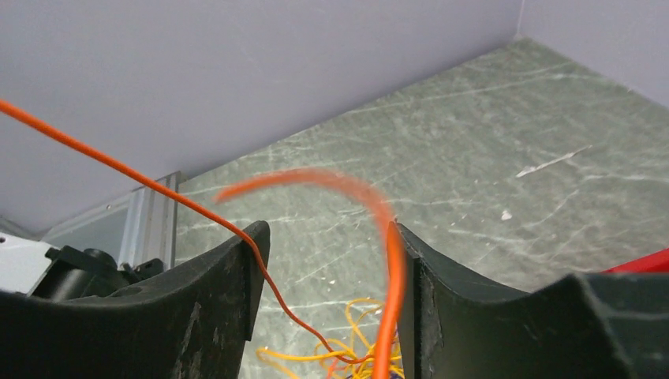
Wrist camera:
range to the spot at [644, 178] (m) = 0.392
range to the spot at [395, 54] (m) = 0.616
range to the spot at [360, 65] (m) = 0.609
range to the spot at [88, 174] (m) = 0.587
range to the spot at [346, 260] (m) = 0.425
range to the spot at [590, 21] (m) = 0.511
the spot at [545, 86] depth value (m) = 0.537
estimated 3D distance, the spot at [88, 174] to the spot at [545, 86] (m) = 0.775
